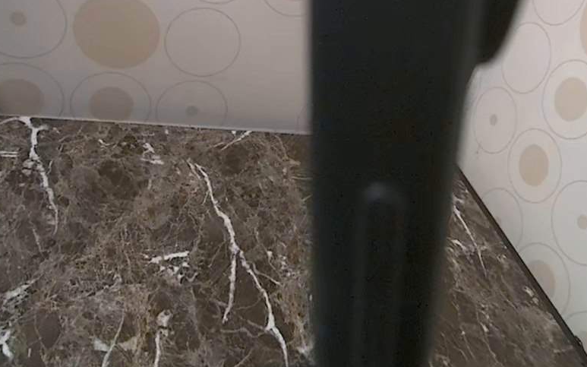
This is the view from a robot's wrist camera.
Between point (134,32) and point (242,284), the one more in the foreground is point (242,284).
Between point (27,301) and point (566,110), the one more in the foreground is point (27,301).
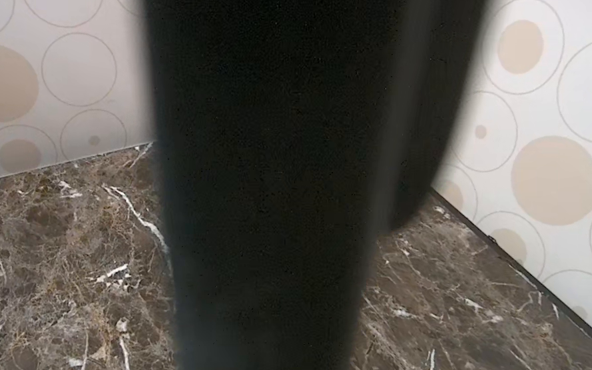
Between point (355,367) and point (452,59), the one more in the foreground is point (452,59).
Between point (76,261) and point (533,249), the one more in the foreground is point (76,261).
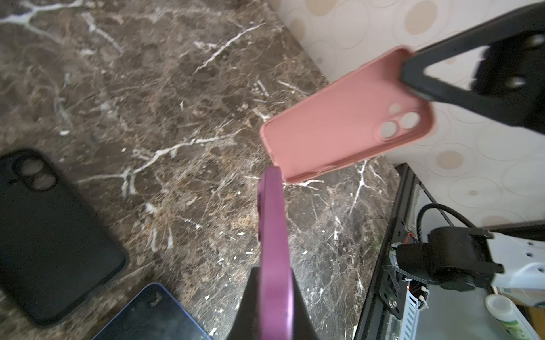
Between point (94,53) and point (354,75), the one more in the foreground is point (354,75).
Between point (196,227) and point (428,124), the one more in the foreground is point (428,124).
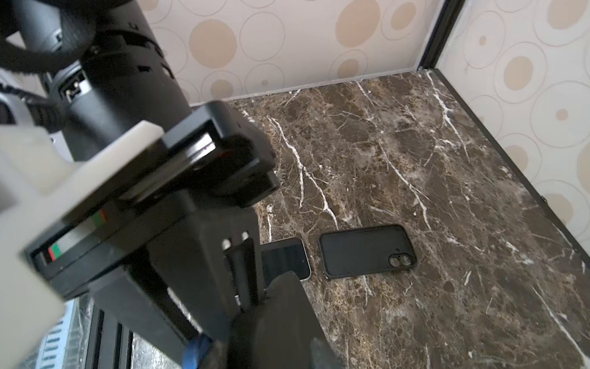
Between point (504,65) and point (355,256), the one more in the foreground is point (355,256).
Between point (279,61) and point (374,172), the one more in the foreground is point (374,172).
